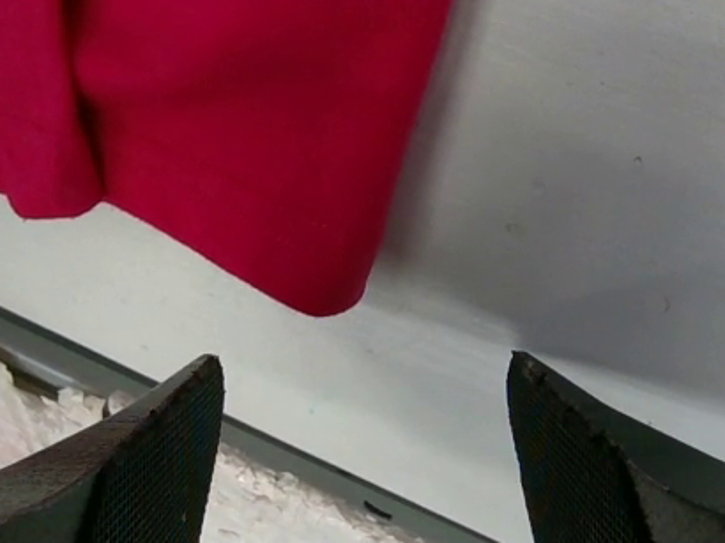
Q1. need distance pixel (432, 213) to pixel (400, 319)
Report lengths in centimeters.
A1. 3.3

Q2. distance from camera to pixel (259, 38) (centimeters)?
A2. 11.9

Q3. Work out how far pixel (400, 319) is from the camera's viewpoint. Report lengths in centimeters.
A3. 16.6

